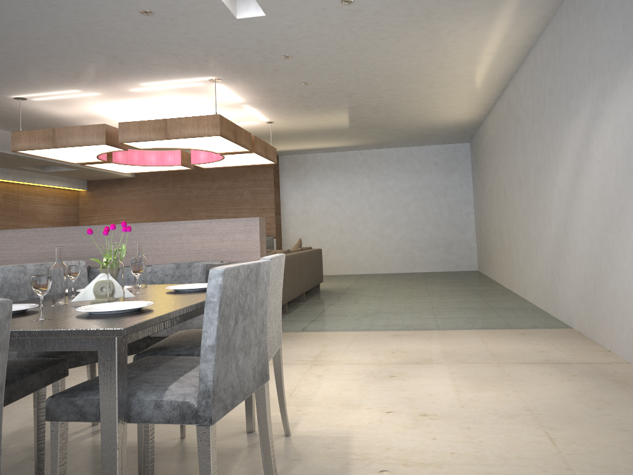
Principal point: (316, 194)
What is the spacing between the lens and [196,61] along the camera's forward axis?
16.8ft

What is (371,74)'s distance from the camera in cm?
581

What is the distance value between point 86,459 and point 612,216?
3.13m

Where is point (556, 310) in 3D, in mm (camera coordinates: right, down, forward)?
(2129, 1028, 4857)

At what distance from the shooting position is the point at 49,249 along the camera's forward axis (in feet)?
16.9

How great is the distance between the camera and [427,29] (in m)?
4.58

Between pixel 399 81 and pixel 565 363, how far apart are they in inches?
146

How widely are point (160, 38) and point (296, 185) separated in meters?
6.95

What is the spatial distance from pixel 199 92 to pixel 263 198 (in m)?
4.85

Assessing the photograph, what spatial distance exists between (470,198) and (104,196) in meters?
7.50

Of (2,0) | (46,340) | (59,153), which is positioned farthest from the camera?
(59,153)

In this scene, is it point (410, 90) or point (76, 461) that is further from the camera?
point (410, 90)

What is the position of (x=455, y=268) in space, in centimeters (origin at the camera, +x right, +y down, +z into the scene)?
(272, 145, 1067)

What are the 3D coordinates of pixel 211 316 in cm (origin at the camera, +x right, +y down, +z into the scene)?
(-26, 31, 136)

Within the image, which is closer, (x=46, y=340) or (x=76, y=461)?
(x=46, y=340)

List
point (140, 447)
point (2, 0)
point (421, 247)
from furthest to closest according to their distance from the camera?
point (421, 247) > point (2, 0) > point (140, 447)

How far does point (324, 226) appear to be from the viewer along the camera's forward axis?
11160 mm

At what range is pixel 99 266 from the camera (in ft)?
16.3

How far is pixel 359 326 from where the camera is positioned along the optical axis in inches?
192

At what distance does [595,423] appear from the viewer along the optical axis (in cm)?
227

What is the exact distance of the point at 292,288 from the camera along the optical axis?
5977 mm

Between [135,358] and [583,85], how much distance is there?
337 cm
